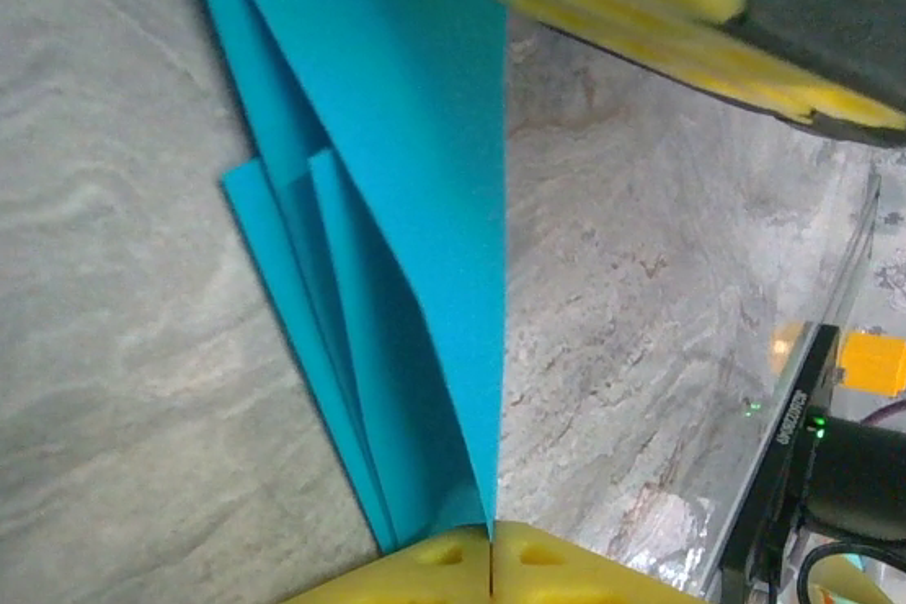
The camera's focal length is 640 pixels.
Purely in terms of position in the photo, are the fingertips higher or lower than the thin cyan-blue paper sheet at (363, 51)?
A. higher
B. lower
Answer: B. lower
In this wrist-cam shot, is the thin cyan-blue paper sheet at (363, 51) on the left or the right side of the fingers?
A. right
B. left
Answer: B. left
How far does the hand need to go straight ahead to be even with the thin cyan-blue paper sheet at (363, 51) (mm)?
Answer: 5 mm
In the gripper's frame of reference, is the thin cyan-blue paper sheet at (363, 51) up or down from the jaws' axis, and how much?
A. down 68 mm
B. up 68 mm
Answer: B. up 68 mm
